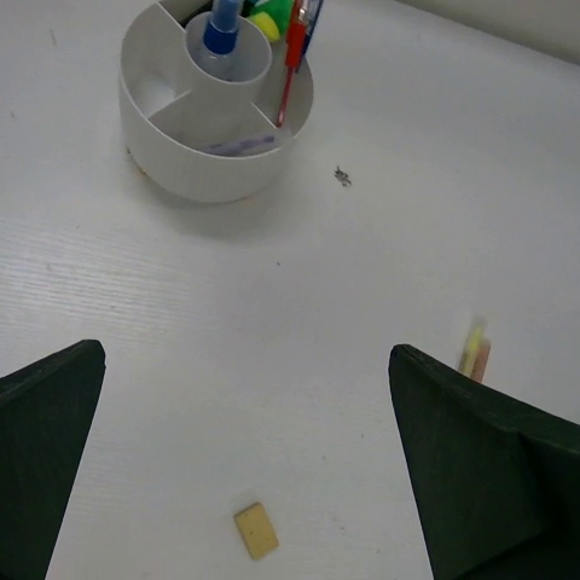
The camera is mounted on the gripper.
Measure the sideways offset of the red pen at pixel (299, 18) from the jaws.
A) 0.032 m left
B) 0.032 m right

B) 0.032 m right

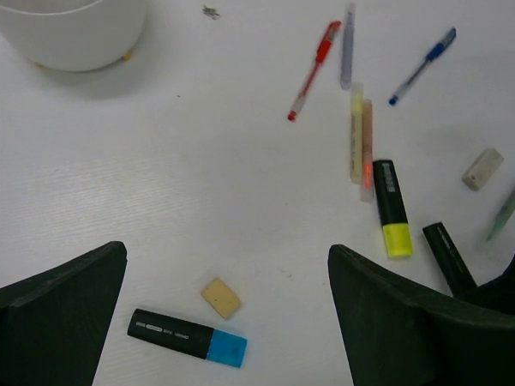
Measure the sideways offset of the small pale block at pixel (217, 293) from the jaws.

0.013 m left.

